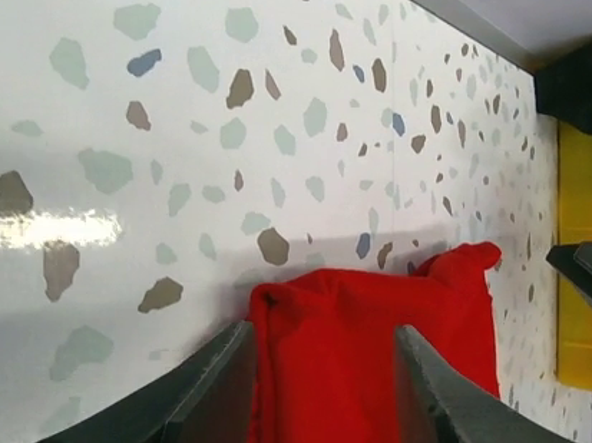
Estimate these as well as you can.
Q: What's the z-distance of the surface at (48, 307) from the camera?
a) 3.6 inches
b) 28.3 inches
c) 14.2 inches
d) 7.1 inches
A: d
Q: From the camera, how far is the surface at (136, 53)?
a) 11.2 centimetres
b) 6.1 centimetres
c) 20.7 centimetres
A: c
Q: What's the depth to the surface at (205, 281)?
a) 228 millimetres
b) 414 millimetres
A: a
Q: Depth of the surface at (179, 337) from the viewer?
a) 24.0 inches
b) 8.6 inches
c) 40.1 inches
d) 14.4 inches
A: b
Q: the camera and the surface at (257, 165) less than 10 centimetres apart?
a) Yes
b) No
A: b
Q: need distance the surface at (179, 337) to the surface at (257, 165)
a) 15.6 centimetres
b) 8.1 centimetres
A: b
